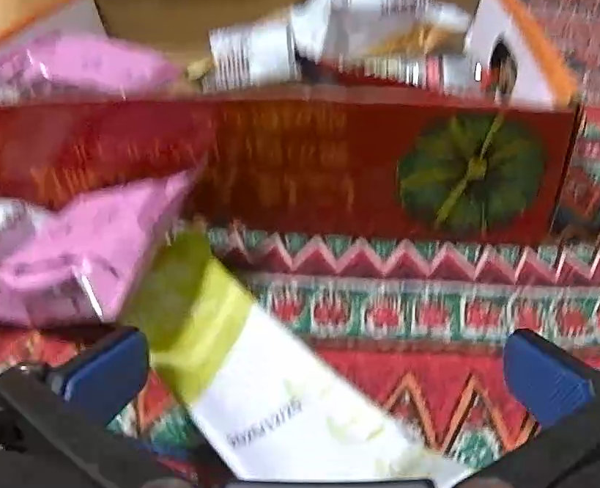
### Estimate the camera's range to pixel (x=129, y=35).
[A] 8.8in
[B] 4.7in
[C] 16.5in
C

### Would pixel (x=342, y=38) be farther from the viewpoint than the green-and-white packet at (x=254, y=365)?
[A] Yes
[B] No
A

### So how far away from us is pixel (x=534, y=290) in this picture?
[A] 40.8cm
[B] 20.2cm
B

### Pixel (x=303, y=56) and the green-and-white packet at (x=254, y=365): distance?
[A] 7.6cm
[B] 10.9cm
B

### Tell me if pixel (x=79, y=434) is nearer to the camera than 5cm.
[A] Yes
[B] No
B

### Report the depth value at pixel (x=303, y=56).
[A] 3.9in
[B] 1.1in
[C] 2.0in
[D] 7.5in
D

